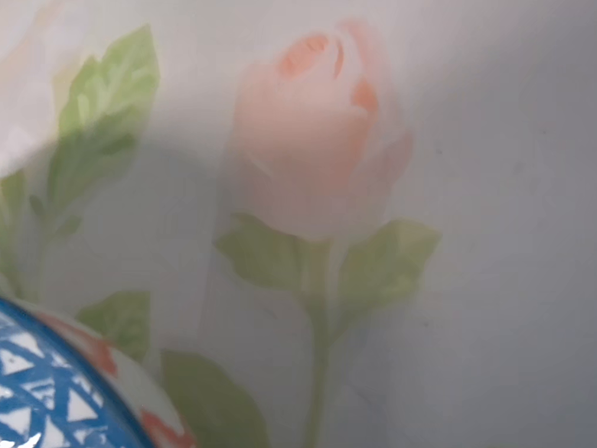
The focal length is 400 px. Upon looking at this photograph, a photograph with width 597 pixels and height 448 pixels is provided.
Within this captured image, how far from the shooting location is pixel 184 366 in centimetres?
10.5

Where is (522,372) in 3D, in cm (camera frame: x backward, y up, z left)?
(-9.9, -3.1, -4.8)

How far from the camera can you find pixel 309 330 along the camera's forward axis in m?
0.104

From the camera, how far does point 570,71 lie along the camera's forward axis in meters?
0.105

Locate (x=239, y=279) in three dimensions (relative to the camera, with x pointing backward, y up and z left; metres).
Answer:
(-0.107, -0.014, 0.016)

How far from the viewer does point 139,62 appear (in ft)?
0.381

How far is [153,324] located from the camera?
10.8 centimetres

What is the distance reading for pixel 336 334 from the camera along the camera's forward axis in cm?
10.3

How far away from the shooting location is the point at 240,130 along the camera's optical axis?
0.364 ft

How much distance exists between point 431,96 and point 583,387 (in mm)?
68

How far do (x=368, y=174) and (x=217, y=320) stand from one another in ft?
0.170

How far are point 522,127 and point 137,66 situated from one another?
0.322 feet

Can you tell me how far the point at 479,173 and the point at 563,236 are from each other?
0.021 meters

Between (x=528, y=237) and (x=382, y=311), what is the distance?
3.3 centimetres

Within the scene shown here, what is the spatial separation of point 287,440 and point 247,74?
0.299 ft

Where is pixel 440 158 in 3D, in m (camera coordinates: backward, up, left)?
(-0.106, 0.013, -0.031)

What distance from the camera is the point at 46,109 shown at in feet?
0.387

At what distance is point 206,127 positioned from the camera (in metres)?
0.112
